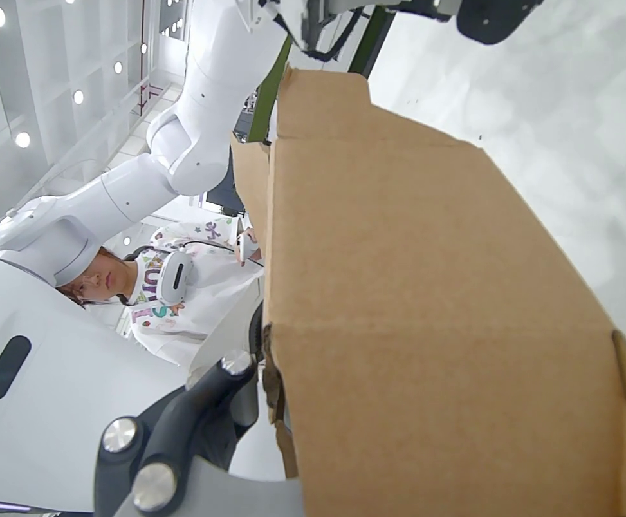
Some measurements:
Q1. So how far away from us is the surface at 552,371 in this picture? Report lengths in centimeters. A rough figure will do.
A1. It's about 6 cm away.

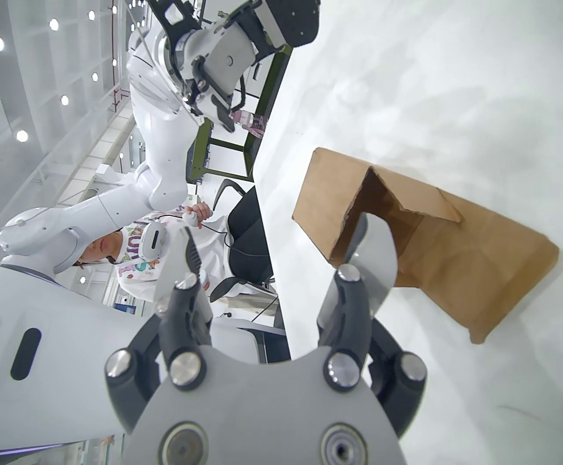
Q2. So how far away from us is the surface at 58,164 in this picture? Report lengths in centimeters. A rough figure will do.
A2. It's about 460 cm away.

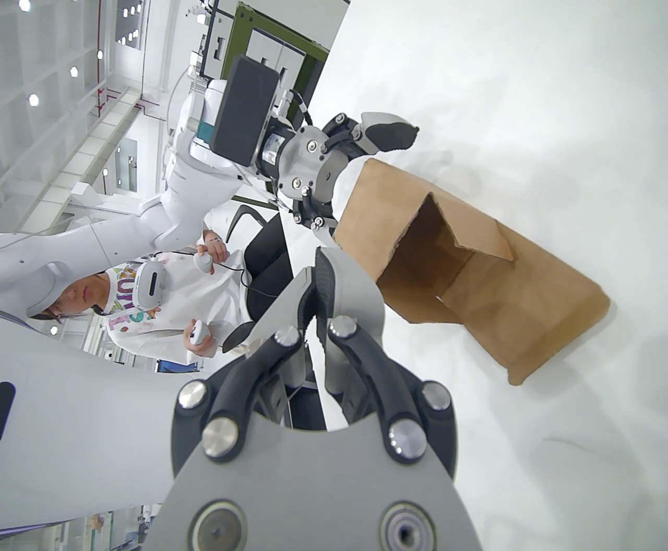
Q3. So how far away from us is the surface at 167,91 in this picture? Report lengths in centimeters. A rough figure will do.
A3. It's about 516 cm away.

